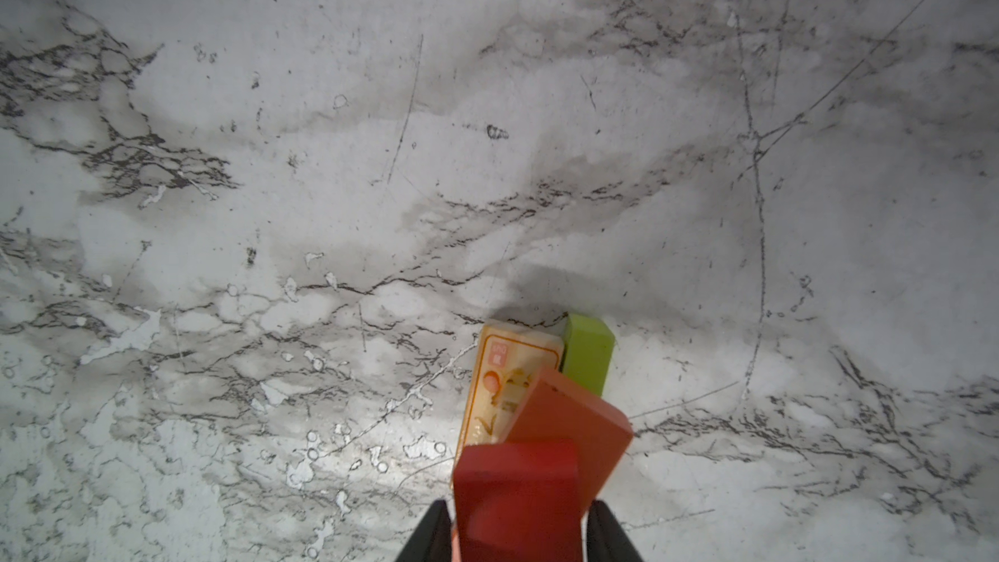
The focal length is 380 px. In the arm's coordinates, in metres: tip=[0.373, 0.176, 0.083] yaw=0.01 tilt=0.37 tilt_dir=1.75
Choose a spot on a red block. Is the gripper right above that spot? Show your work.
Red block: pixel (518, 539)
Where the gripper would land: (517, 523)
Error right in the image ≈ 0.000 m
Error up in the image ≈ 0.001 m
Image right, in the arm's axes = (cos(yaw), sin(yaw)) = (cos(0.01), sin(0.01)) = (1.000, 0.010)
Image up, in the arm's axes = (-sin(yaw), cos(yaw)) = (-0.010, 1.000)
Move = error right × image right + error up × image up = 0.000 × (1.000, 0.010) + 0.001 × (-0.010, 1.000) = (0.000, 0.001) m
Target = tip + move = (0.373, 0.176) + (0.000, 0.001) = (0.373, 0.177) m
Length of the move = √(0.000² + 0.001²) = 0.001 m
Lined up (within 0.02 m)? 0.001 < 0.02, so yes
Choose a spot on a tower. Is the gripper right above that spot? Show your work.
Tower: pixel (572, 429)
Where the gripper would land: (517, 523)
Error right in the image ≈ 0.014 m
Error up in the image ≈ 0.019 m
Image right, in the arm's axes = (cos(yaw), sin(yaw)) = (cos(0.01), sin(0.01)) = (1.000, 0.010)
Image up, in the arm's axes = (-sin(yaw), cos(yaw)) = (-0.010, 1.000)
Move = error right × image right + error up × image up = 0.014 × (1.000, 0.010) + 0.019 × (-0.010, 1.000) = (0.014, 0.019) m
Target = tip + move = (0.373, 0.176) + (0.014, 0.019) = (0.387, 0.195) m
Length of the move = √(0.014² + 0.019²) = 0.024 m
Lined up (within 0.02 m)? 0.024 ≥ 0.02, so no
